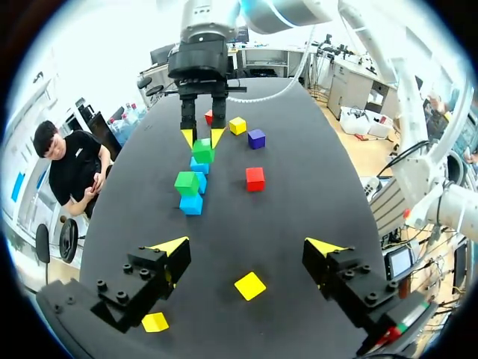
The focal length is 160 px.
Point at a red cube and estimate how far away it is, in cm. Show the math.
Position in the image: (255, 175)
Edges: (255, 167), (255, 191)
Size in pixels = 191 − 167 = 24 px
Physical size ≈ 4.1 cm
Depth = focal length × physical size / size in pixels = 160 × 4.1 / 24 = 27.3 cm
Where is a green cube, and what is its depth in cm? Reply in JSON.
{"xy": [187, 183], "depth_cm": 23.6}
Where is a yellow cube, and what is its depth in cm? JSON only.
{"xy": [249, 286], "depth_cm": 17.2}
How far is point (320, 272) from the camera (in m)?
0.072
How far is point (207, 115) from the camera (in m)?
0.405
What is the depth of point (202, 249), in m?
0.232
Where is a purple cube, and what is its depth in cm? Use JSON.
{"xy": [256, 137], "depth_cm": 32.9}
